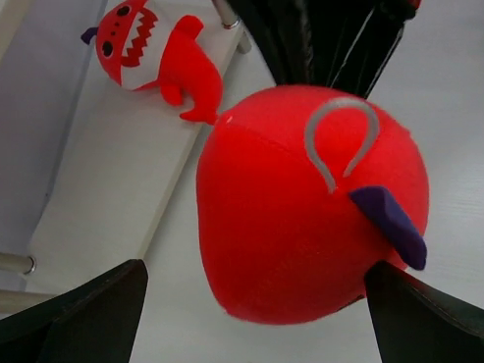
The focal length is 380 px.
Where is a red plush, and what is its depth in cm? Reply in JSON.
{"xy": [293, 238], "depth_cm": 13.3}
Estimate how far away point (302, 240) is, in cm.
13.2
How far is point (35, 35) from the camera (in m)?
0.673
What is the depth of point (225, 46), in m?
0.569
